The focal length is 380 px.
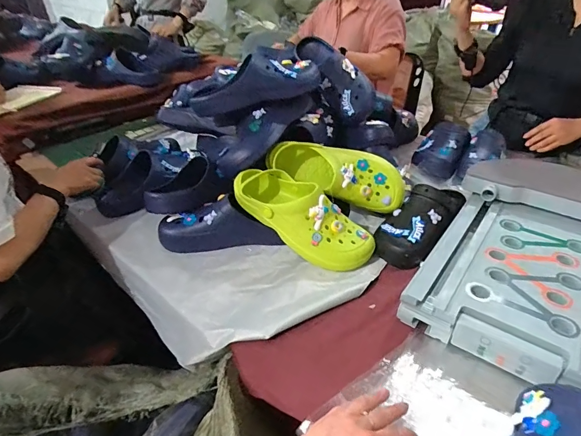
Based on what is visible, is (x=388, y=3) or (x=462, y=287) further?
(x=388, y=3)

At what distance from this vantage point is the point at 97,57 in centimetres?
138.9

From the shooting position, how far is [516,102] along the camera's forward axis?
1.25m

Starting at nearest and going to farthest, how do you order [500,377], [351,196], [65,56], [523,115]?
[500,377], [351,196], [523,115], [65,56]

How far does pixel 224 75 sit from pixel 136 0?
4.707ft

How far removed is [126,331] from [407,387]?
2.343 feet

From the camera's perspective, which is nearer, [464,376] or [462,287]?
[464,376]

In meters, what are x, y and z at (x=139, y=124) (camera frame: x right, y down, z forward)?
(-0.546, -0.339, 1.386)

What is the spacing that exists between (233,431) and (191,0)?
2212mm

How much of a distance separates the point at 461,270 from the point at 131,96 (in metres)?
1.28

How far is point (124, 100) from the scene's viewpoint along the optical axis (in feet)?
4.55

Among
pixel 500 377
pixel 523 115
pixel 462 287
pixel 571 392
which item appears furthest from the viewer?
pixel 523 115

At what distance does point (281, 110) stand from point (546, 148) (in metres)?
0.80

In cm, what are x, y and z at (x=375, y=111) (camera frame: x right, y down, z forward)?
(23.9, -29.7, 103.9)

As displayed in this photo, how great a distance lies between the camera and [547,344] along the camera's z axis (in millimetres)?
485

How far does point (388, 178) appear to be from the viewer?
2.587 feet

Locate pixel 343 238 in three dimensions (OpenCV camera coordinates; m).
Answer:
(0.102, 0.039, 0.710)

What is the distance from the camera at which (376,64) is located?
1445 millimetres

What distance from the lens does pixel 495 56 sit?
1.30 metres

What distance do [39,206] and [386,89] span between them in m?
1.42

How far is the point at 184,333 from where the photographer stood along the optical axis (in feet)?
2.21

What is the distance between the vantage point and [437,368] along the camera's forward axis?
1.713 ft

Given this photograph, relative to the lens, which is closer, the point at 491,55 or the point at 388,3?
the point at 491,55
